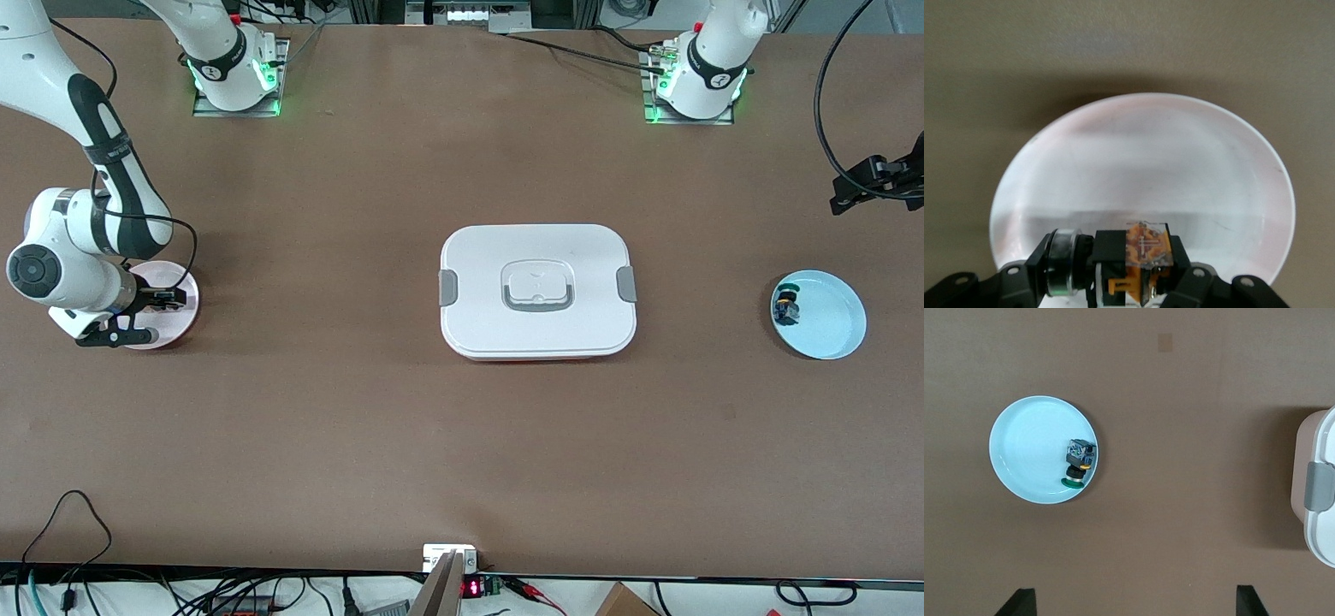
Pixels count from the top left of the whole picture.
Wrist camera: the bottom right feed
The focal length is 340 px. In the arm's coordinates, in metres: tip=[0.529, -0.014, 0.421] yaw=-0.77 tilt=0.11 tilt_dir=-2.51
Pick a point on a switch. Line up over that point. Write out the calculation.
Switch: pixel (1077, 464)
Going straight down, the gripper lands at: (1158, 452)
Gap right in the picture ≈ -0.131 m
Gap up in the picture ≈ -0.013 m
Picture right, in the arm's axes = (cos(yaw), sin(yaw)) = (cos(-0.77), sin(-0.77)) = (0.718, -0.696)
Picture up, in the arm's axes = (-sin(yaw), cos(yaw)) = (0.696, 0.718)
Move = gap right × picture right + gap up × picture up = -0.131 × (0.718, -0.696) + (-0.013) × (0.696, 0.718) = (-0.103, 0.082) m
Target = tip + move = (0.529, -0.014) + (-0.103, 0.082) = (0.426, 0.068) m
Distance to move = √((-0.103)² + 0.082²) = 0.132 m
Lined up already (within 0.02 m)? 0.132 ≥ 0.02, so no
